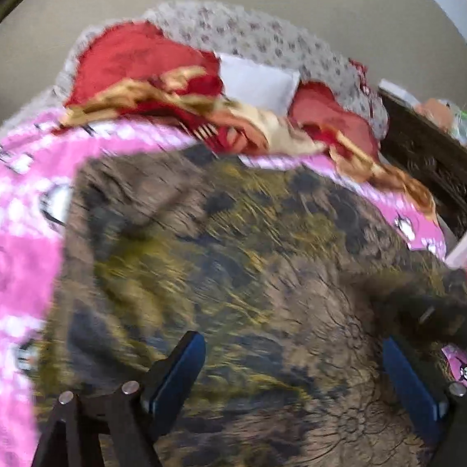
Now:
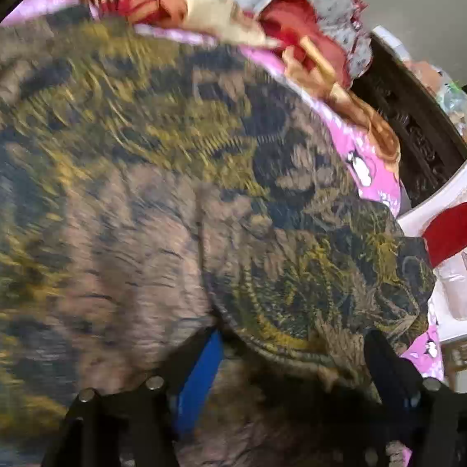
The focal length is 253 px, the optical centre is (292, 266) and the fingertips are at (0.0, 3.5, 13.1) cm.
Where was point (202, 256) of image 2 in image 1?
[335, 296]
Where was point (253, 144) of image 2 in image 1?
[343, 234]
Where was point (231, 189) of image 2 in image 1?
[339, 262]
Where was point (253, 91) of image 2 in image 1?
[332, 199]
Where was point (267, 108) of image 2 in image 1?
[344, 209]
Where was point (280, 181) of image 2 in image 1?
[361, 252]
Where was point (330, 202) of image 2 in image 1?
[392, 258]
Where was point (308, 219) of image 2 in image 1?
[382, 271]
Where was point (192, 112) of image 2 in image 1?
[309, 222]
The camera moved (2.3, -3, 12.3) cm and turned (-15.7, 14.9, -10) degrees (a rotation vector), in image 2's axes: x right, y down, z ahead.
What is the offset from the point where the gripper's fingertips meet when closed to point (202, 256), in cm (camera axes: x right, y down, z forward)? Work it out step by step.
In image 1: (335, 296)
Lens distortion: small
With the camera's turn undone = (335, 296) rotated by (15.7, -14.9, 10) degrees = (269, 227)
Disparity in x = 269 - 202 = 67 px
Pixels from centre = 269 - 292 = -23 px
Depth = (focal length * move right - pixels from centre * move ahead) / disparity = (253 * 2.3 - (-23) * 12.3) / 67 = (581.9 - (-282.9)) / 67 = 864.8 / 67 = 12.9 cm
Right of the camera ~ -4.8 cm
Down from the camera ~ -0.5 cm
Offset = (right, down, depth) - fingertips = (-4.8, -0.5, 12.9) - (0.0, 3.5, 13.1) = (-4.8, -4.0, -0.2) cm
Would the fingertips close on that exact spot? no
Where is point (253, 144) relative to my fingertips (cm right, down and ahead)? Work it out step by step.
In image 1: (343, 234)
Lens distortion: too large to triangulate
Depth by eye ~ 14.4 cm
Right of the camera ~ -2.4 cm
Down from the camera ~ -7.6 cm
Offset = (right, down, depth) - fingertips = (-2.4, -7.6, 14.4) - (0.0, 3.5, 13.1) = (-2.4, -11.1, 1.3) cm
Would the fingertips close on that exact spot? no
